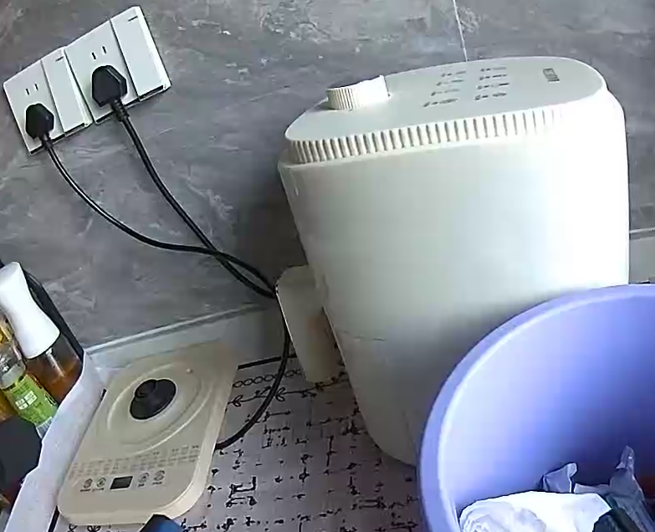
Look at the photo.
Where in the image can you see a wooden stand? This image doesn't seem to have a wooden stand in it.
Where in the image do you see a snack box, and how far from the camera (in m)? I can't spot any snack box.
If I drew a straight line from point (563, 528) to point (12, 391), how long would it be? About 0.549 m.
